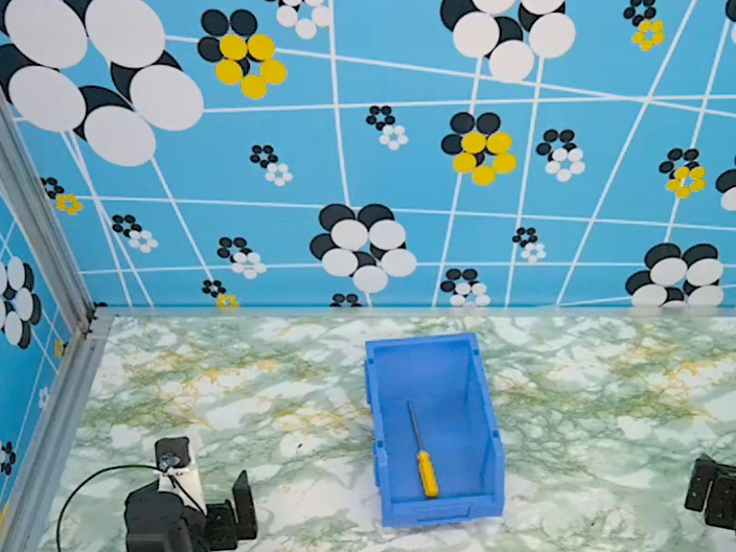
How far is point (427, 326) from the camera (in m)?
1.22
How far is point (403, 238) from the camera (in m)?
1.17
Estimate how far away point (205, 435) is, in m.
1.08
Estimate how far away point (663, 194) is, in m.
1.10
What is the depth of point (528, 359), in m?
1.17
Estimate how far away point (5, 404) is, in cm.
111.2
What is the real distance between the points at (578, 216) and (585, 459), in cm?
35.9
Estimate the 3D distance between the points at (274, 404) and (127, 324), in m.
0.30
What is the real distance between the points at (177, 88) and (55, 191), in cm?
25.4
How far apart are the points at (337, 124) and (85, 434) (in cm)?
55.3
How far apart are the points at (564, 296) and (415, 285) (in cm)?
24.4
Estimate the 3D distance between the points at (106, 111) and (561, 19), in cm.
58.7
